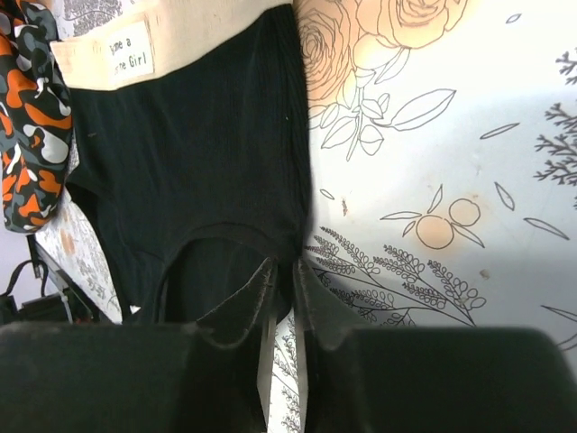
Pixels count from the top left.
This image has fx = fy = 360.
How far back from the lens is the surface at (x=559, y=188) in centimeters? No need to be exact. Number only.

8

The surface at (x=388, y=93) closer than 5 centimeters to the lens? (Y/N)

N

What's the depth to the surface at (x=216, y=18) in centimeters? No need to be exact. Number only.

16

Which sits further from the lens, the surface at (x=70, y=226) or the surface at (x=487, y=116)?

surface at (x=70, y=226)

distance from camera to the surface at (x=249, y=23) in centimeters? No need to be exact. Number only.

15

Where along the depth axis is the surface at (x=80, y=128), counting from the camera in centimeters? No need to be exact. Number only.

31

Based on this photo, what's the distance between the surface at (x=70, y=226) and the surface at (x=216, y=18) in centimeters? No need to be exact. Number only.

40

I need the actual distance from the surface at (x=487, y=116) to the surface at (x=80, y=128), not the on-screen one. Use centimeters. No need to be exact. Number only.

32

